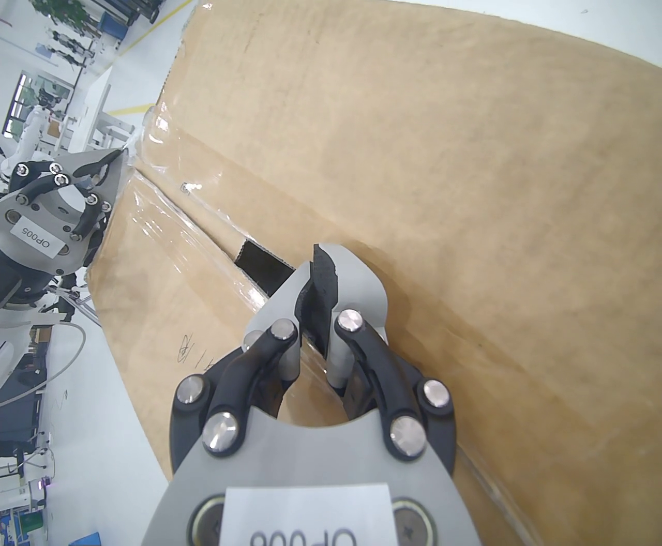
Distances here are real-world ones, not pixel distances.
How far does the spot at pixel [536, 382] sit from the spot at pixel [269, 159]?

~0.274 metres

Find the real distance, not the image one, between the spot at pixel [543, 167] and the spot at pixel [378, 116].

~0.117 metres

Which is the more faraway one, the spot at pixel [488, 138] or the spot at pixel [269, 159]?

The spot at pixel [269, 159]

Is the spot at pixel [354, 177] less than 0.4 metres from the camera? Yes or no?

Yes

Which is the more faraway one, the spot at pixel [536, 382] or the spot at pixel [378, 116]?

The spot at pixel [378, 116]

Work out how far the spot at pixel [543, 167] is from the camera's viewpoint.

~0.133 metres

